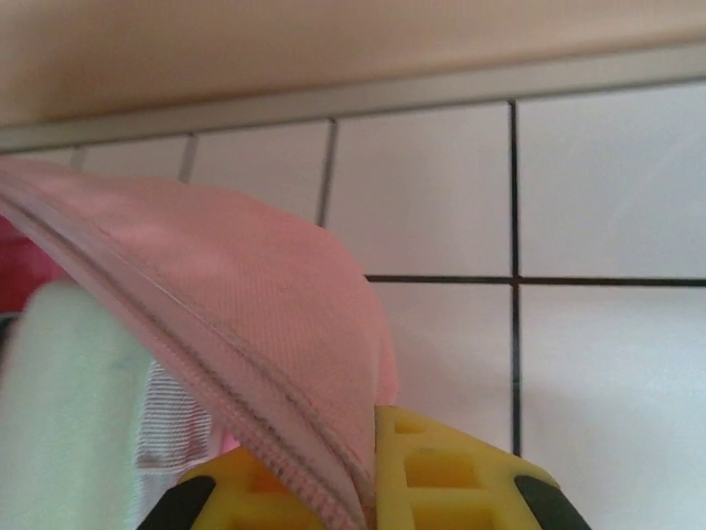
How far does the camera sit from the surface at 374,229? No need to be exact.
about 23 centimeters

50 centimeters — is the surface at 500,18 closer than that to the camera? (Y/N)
Y

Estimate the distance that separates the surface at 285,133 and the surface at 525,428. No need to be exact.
about 21 centimeters

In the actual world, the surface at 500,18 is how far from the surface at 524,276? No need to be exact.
about 13 centimeters

